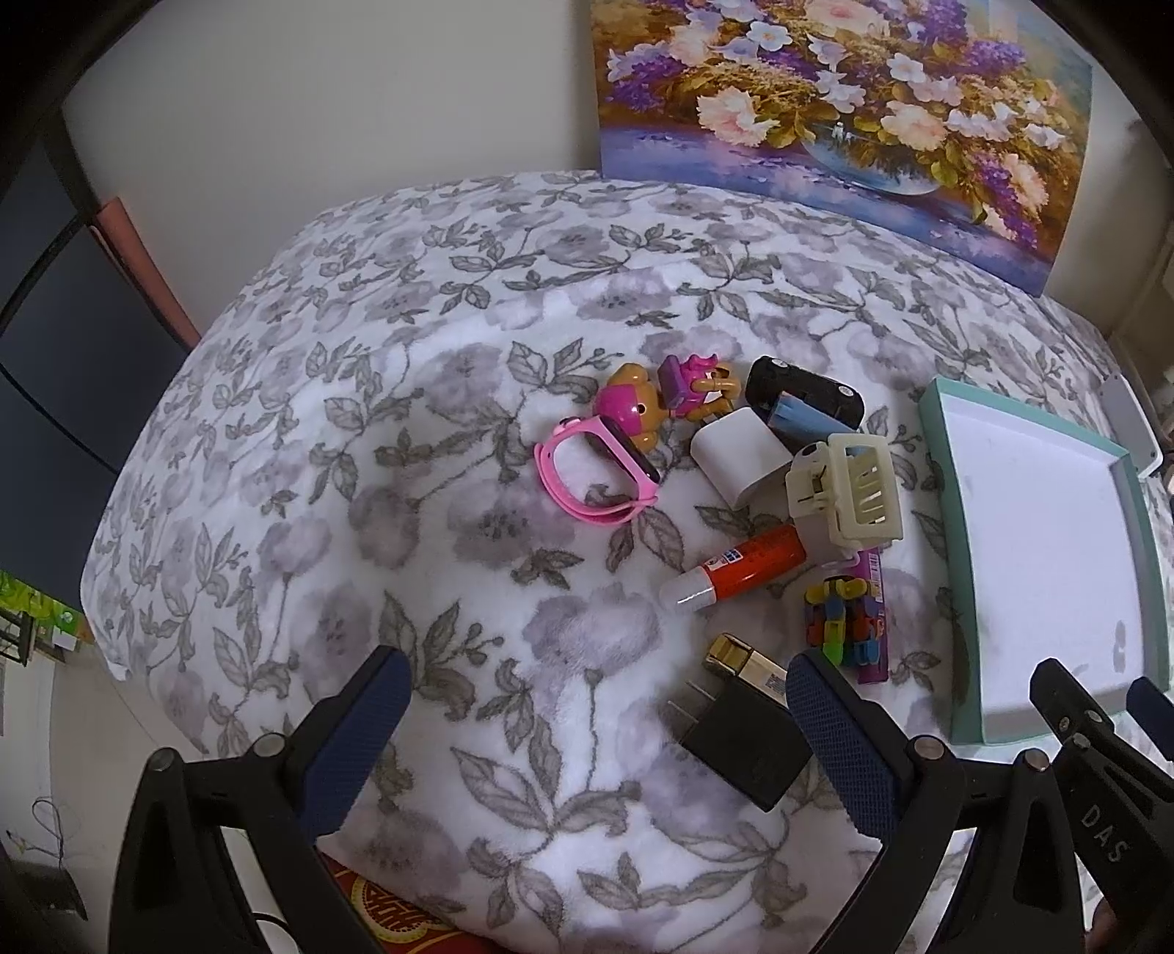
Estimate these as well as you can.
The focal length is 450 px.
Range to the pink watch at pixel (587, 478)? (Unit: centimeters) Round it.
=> Depth: 26 cm.
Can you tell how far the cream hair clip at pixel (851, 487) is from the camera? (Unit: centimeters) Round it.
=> 18 cm.
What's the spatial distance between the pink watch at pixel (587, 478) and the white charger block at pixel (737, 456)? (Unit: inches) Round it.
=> Roughly 3 in in a straight line.
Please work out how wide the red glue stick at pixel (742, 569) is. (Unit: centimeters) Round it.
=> I'd estimate 2 cm.
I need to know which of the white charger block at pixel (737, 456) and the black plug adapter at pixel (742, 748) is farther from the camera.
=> The white charger block is the farther one.
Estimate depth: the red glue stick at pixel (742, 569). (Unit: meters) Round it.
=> It's 0.20 m away.
